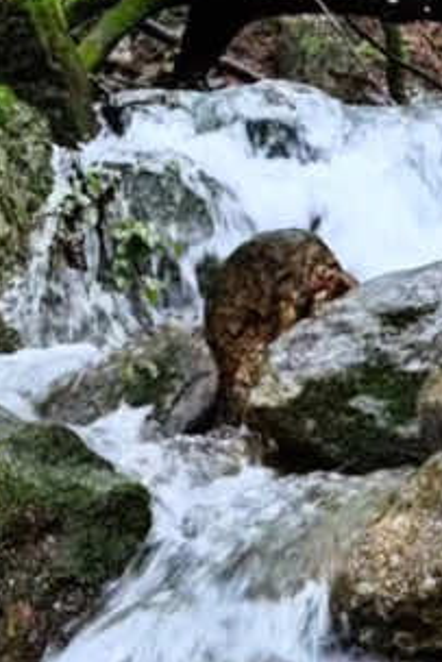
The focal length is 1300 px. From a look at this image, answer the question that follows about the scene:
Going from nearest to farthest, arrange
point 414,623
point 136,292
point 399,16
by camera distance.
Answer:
point 414,623, point 136,292, point 399,16

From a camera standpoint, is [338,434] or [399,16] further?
[399,16]

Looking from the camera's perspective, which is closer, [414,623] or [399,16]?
[414,623]

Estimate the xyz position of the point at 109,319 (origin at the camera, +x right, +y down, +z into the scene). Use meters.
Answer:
(-0.68, -0.07, 7.98)

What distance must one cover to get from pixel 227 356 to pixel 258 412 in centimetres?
115

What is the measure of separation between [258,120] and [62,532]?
5283 mm

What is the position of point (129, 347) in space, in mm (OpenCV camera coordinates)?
(-492, 90, 7044)

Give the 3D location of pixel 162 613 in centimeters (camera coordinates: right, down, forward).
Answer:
(-21, 102, 470)

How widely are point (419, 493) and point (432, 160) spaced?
5.71 m

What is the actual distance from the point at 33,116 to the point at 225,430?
3129mm

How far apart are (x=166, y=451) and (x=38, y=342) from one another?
193cm

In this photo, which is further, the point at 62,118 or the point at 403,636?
the point at 62,118

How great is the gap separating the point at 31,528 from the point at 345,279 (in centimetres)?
253

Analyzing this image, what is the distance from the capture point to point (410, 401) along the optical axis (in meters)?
5.34

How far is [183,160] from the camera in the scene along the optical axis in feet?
29.1

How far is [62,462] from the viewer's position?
5.22 metres

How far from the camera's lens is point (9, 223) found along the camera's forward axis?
313 inches

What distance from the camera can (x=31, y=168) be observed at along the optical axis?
8247 millimetres

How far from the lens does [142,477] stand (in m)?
5.70

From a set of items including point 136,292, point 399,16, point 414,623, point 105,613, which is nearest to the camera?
point 414,623

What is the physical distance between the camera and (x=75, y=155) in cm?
863

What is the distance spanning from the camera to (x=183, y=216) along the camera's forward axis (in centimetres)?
853

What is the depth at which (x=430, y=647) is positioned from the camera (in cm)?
390
